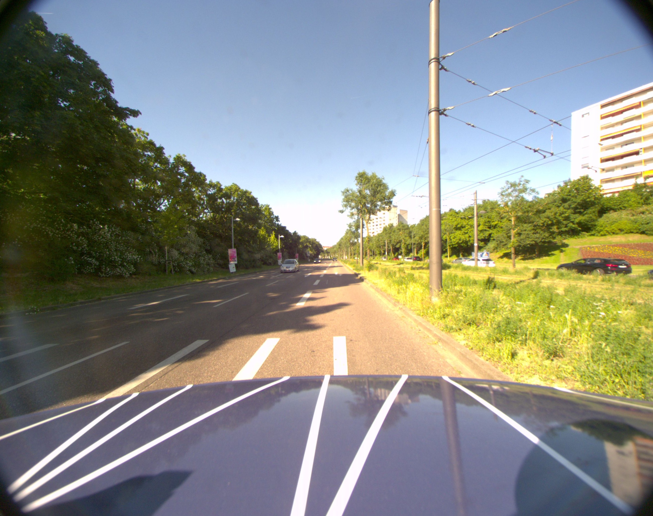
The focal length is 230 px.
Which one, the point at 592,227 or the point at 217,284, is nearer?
the point at 217,284

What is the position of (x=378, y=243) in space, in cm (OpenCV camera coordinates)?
(1492, -512, 6814)

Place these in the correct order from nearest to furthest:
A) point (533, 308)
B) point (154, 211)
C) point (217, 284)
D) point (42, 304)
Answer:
point (533, 308), point (42, 304), point (217, 284), point (154, 211)

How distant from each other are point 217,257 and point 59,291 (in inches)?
674

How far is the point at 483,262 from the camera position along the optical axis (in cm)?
2636

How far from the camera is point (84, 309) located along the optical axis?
905cm

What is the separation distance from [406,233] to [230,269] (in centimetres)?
3615

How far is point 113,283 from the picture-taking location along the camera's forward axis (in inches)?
562

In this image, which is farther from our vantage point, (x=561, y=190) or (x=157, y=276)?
(x=561, y=190)

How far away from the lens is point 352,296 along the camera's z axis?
32.4 feet

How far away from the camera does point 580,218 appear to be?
34066 millimetres

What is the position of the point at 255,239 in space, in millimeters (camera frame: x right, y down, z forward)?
(-10357, -2974, 32958)

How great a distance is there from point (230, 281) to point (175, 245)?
828 centimetres

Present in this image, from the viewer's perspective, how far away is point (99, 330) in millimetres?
5992

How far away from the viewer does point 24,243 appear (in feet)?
38.5

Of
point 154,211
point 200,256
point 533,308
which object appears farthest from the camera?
point 200,256

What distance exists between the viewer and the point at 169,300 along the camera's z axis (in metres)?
10.2

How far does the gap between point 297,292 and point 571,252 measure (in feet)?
139

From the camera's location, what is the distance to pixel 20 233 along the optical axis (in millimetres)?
11506

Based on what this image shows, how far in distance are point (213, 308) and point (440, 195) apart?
819 centimetres

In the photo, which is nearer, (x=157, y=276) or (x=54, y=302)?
(x=54, y=302)

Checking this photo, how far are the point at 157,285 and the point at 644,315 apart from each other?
811 inches

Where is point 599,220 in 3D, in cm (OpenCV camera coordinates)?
(4097, -608, 3460)
